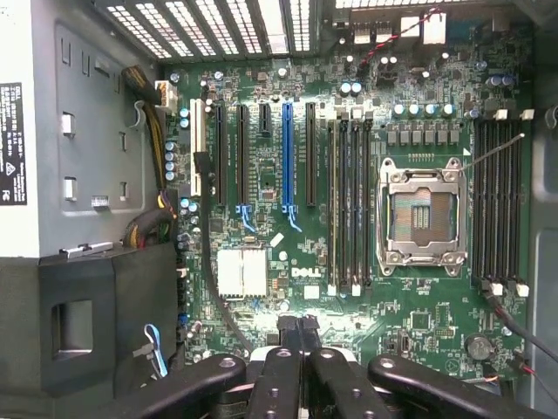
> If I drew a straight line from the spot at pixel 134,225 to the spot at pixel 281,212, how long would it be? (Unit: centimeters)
12.4
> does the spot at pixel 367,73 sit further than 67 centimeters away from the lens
no
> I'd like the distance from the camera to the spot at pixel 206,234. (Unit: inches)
12.3
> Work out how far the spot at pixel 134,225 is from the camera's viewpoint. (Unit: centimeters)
25.3
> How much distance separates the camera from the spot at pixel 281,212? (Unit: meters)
0.312
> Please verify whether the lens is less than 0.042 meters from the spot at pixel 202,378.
no
